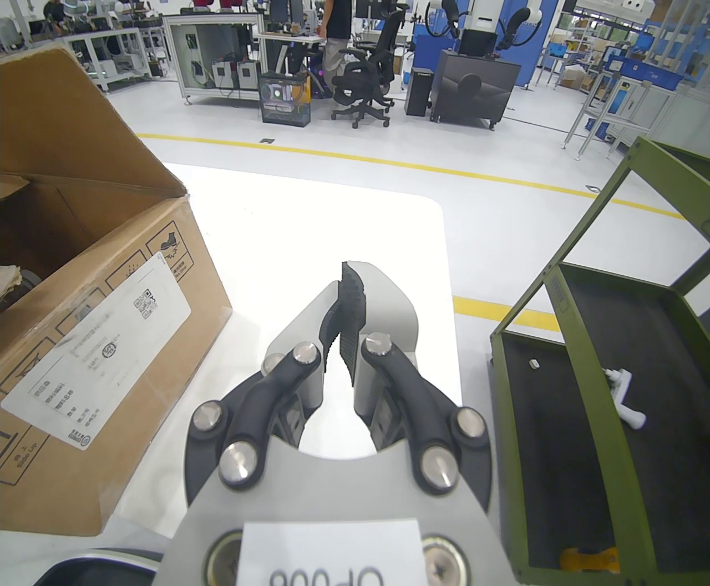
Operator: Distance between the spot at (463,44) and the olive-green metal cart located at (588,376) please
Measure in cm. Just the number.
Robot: 352.4
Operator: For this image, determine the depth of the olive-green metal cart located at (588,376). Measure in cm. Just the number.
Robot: 47.6
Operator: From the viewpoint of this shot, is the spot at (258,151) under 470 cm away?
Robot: Yes
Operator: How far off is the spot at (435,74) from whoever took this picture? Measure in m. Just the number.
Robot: 2.887
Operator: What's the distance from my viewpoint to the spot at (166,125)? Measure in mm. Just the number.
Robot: 2558
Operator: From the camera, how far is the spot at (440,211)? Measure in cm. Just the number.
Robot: 52.4
